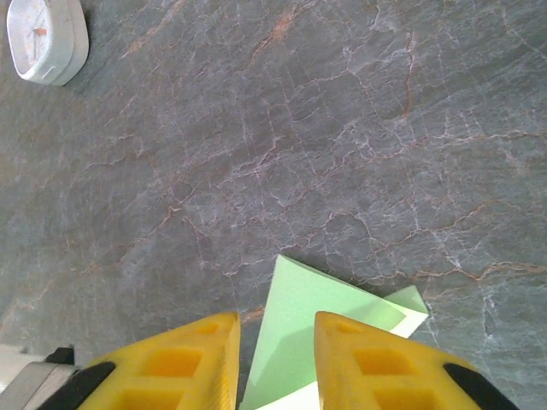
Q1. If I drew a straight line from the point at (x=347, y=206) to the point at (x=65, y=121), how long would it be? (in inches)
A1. 14.0

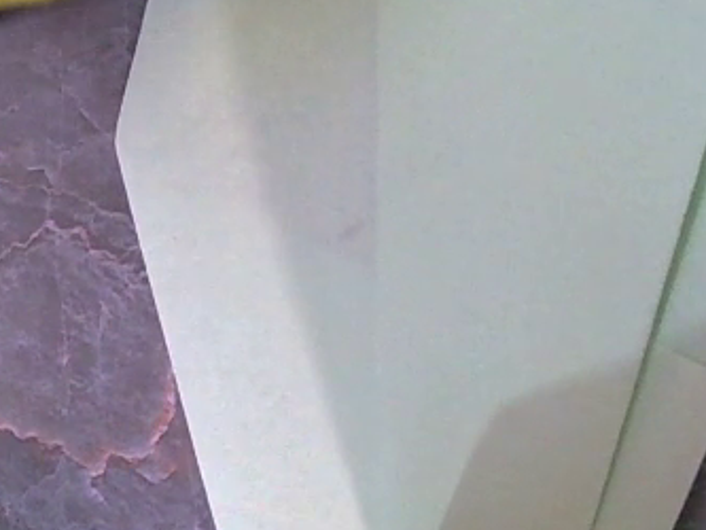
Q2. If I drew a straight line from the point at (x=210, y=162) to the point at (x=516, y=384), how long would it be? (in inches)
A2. 2.3

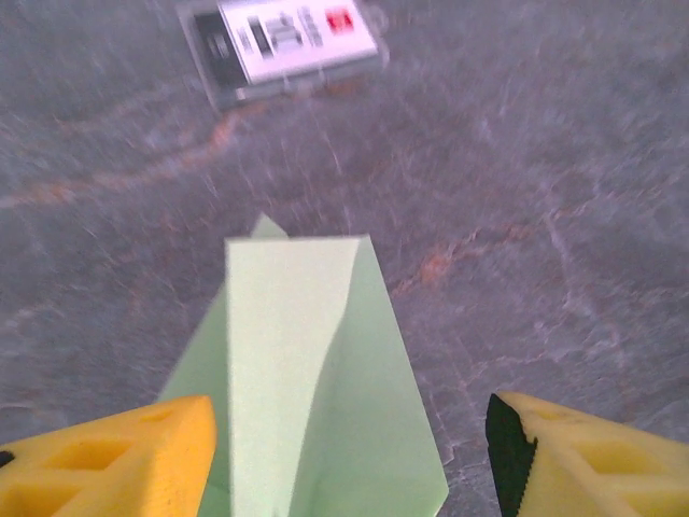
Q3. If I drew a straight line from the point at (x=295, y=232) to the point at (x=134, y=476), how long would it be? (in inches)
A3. 4.9

